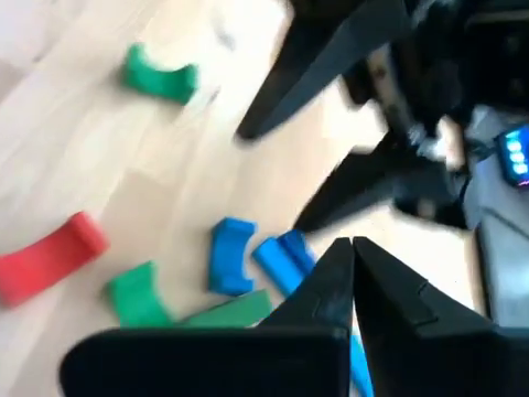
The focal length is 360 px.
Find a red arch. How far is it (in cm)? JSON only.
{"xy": [43, 259], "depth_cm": 23.0}
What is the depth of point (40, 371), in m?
0.219
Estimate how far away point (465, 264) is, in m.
0.582
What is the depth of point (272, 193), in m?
0.388
